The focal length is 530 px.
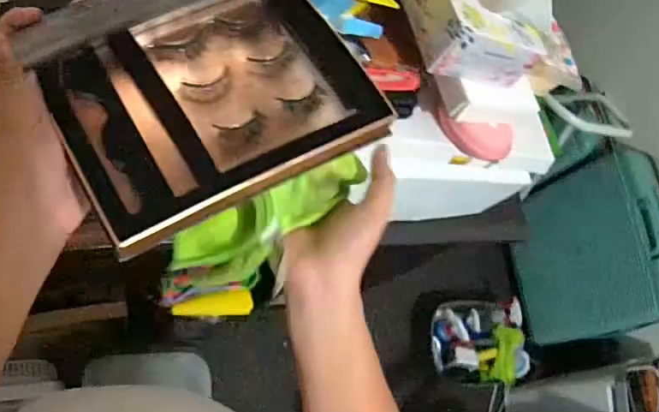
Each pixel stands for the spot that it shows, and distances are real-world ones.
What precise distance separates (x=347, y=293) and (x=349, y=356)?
0.141 feet

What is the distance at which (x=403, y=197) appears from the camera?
2.313 ft

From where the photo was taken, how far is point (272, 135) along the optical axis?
28.0 cm

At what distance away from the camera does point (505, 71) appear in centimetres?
51.9

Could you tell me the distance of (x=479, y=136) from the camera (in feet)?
1.88

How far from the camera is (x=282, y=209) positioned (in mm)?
329

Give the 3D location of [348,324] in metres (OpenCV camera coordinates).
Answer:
(0.014, 0.079, 0.354)

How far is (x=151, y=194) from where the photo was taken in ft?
0.79

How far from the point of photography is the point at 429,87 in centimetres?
60.6

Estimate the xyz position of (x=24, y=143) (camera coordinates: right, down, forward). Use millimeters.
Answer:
(-147, -36, 229)

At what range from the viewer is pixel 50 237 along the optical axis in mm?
258

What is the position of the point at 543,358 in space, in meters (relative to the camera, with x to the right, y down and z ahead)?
(0.807, 0.492, 1.751)

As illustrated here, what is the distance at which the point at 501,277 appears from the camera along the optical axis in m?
1.72
